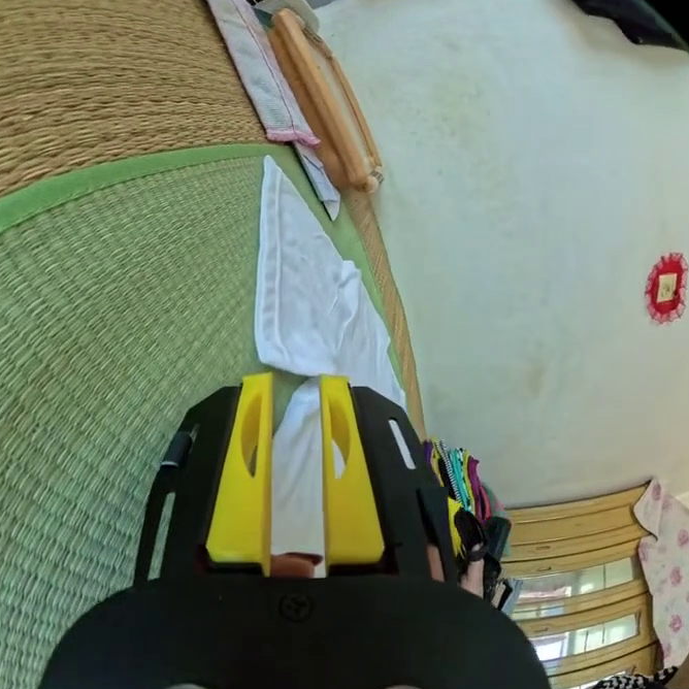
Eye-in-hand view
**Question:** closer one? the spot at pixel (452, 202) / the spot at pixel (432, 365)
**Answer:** The spot at pixel (452, 202).

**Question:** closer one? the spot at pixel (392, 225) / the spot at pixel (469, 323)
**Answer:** The spot at pixel (392, 225).

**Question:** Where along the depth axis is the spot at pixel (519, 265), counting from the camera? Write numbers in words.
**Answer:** One hundred twelve centimetres.

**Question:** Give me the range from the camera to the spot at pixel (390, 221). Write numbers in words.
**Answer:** One hundred fourteen centimetres.

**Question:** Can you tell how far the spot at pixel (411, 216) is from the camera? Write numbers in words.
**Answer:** One hundred eleven centimetres.

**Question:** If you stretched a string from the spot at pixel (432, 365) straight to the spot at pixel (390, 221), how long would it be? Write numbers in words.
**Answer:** Seventy-five centimetres.

